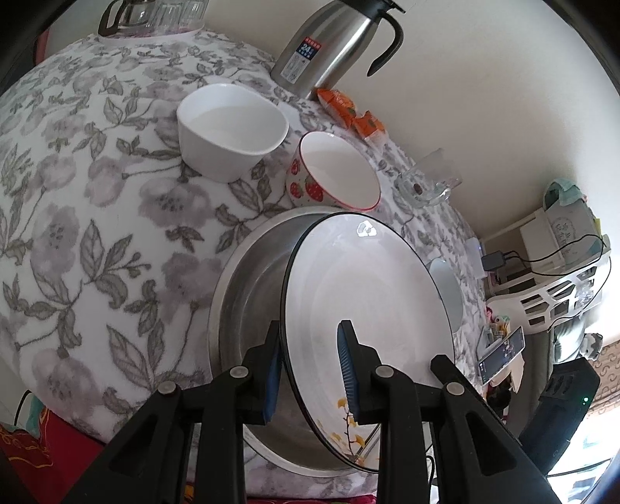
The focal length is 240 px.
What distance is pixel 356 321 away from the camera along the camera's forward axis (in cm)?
16.4

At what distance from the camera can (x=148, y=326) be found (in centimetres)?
15.2

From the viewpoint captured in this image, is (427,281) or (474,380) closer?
(427,281)

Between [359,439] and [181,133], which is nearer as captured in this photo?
[359,439]

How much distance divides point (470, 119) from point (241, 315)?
659 millimetres

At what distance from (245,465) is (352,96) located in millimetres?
682

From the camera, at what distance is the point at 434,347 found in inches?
7.29

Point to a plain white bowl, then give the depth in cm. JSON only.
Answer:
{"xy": [233, 132], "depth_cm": 25.4}

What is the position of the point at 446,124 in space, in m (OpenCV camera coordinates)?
(0.348, -0.360, 0.449)

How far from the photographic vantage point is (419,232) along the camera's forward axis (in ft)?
1.32

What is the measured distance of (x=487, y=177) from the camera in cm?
51.8

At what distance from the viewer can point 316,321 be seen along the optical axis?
14.8cm

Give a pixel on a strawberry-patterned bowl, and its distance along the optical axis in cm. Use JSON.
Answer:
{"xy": [333, 175], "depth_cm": 30.9}

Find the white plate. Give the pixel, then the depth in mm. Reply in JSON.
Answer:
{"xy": [368, 310], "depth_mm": 172}

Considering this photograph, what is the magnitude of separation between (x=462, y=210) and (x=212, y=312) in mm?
778

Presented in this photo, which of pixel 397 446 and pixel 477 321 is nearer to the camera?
pixel 397 446

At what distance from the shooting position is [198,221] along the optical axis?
20.3 centimetres

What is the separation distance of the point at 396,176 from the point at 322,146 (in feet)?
0.76

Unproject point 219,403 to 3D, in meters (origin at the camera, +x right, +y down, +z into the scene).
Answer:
(-0.027, 0.042, 0.060)

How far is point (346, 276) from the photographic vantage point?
16.9 centimetres
